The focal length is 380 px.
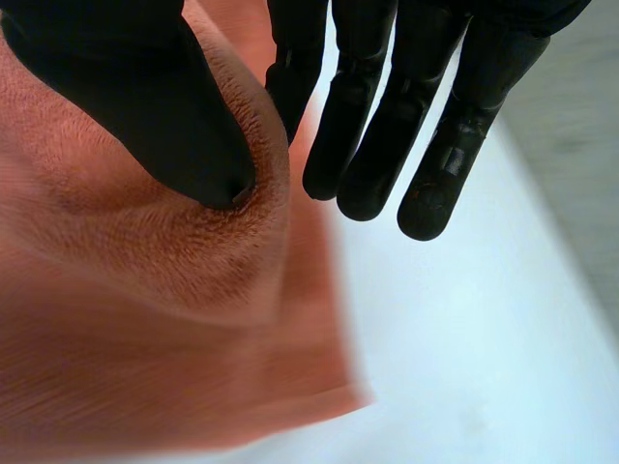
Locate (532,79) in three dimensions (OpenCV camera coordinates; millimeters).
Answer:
(340, -224, 567)

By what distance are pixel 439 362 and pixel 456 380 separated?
2.2 centimetres

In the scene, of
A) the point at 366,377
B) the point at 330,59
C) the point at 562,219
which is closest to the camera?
the point at 366,377

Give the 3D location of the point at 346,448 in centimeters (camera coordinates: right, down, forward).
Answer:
(2.5, 13.5, 23.3)

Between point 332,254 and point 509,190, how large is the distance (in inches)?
14.47

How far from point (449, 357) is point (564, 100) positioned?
446 millimetres

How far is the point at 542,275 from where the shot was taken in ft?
1.597

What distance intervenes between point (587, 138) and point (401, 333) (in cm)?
44.8

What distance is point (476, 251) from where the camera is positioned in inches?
16.15

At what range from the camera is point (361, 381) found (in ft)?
0.845

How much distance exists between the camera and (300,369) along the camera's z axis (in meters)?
0.234

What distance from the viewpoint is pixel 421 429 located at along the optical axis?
0.271m

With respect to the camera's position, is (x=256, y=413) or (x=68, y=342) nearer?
(x=68, y=342)

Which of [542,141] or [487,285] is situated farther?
[542,141]

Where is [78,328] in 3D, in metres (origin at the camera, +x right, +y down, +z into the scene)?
(-0.105, 0.046, 0.174)

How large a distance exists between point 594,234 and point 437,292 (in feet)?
1.192

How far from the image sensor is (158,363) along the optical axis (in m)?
0.188

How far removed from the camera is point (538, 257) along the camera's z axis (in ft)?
1.651

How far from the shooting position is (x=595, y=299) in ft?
1.832

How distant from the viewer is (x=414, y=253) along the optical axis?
34.3cm

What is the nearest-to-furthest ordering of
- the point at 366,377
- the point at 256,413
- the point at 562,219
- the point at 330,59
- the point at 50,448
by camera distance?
the point at 50,448, the point at 256,413, the point at 366,377, the point at 330,59, the point at 562,219

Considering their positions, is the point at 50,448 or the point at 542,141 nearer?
the point at 50,448

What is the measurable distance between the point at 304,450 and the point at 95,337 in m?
0.130
